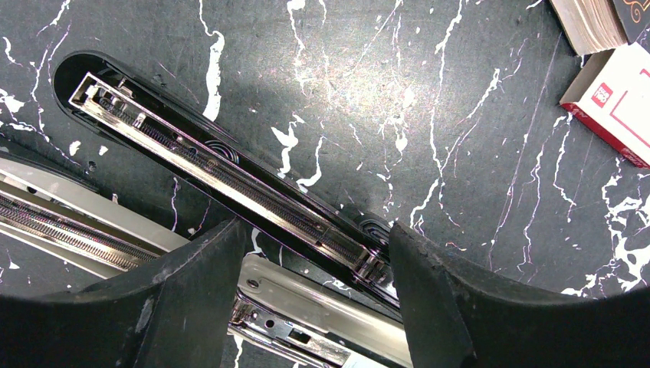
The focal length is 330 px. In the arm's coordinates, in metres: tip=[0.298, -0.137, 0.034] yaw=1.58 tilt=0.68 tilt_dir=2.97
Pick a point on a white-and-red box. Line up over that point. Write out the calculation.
White-and-red box: at (605, 97)
Going straight down, the gripper lands at: (313, 226)
Error right in the picture ≈ 0.147 m
Error up in the picture ≈ 0.059 m
Picture right, in the arm's axes = (cos(yaw), sin(yaw)) = (cos(1.58), sin(1.58)) = (-0.009, 1.000)
Picture up, in the arm's axes = (-sin(yaw), cos(yaw)) = (-1.000, -0.009)
Move = error right × picture right + error up × picture up = 0.147 × (-0.009, 1.000) + 0.059 × (-1.000, -0.009) = (-0.060, 0.146) m
New position = tip + move = (0.298, -0.137) + (-0.060, 0.146) = (0.238, 0.009) m
Distance to move = √((-0.060)² + 0.146²) = 0.158 m
Lined up before moving (within 0.02 m)? 0.158 ≥ 0.02, so no
